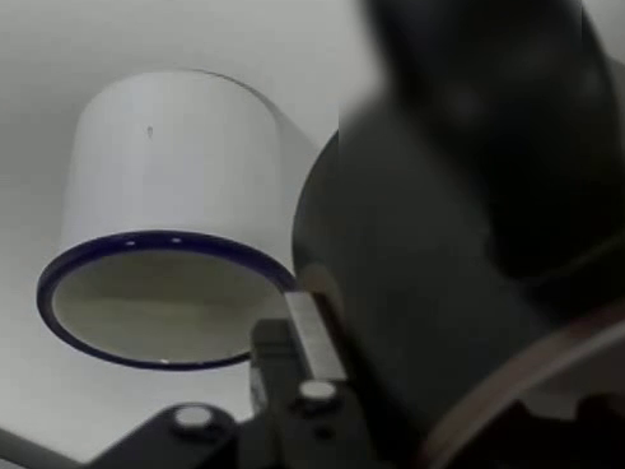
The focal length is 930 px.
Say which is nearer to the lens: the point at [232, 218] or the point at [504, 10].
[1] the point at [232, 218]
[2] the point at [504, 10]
[2]
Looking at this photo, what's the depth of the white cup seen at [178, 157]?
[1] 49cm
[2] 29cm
[2]
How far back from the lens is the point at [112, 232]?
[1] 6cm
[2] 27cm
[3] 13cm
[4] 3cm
[2]
